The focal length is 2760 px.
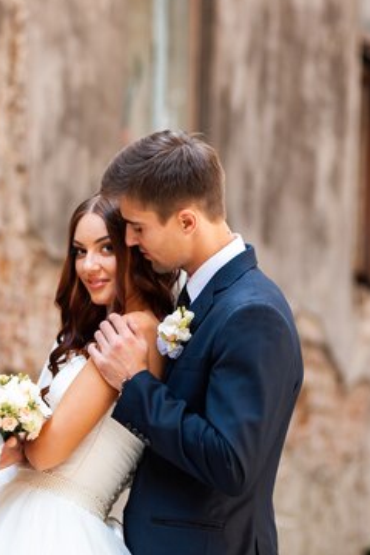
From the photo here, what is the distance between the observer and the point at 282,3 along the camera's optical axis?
16.4m

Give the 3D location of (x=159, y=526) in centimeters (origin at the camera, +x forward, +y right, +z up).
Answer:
(639, -6, -58)

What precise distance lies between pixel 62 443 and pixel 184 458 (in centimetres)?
59

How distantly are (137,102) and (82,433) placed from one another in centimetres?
737

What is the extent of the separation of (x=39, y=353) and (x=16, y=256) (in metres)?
0.57

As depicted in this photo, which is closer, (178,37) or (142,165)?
(142,165)

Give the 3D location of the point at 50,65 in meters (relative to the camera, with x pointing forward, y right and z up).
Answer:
(12.20, -0.60, 0.94)

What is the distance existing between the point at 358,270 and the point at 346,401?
1.02 meters

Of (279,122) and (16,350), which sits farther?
(279,122)

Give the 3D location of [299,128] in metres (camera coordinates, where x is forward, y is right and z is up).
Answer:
(16.81, 0.70, 0.91)

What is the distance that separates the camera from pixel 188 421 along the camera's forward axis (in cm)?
614

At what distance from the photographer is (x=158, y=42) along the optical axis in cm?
1435

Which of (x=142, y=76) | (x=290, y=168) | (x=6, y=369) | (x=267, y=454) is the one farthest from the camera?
(x=290, y=168)

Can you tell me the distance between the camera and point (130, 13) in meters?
13.9

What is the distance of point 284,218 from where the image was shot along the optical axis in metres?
16.5

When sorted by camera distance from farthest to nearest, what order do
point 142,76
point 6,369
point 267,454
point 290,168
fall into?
point 290,168 → point 142,76 → point 6,369 → point 267,454

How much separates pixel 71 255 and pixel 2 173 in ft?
14.7

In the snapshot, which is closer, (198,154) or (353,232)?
(198,154)

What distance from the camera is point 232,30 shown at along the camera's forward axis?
15436 millimetres

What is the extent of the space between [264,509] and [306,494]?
10306 mm

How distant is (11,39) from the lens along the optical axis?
11.7 m

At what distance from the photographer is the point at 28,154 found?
1191cm

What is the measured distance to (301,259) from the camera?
16781mm
